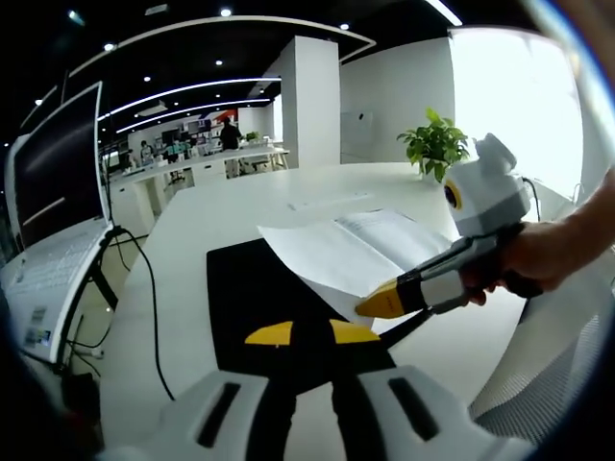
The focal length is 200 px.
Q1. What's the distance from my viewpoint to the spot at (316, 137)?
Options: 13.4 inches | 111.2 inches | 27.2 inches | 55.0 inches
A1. 111.2 inches

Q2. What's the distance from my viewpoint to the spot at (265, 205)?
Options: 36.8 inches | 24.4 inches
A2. 24.4 inches

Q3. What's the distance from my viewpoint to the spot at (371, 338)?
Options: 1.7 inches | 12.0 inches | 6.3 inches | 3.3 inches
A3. 3.3 inches

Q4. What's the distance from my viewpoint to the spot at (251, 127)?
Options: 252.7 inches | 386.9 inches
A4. 252.7 inches

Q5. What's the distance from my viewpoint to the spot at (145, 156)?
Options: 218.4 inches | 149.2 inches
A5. 149.2 inches

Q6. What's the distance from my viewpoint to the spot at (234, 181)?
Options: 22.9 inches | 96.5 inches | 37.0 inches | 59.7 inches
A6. 37.0 inches

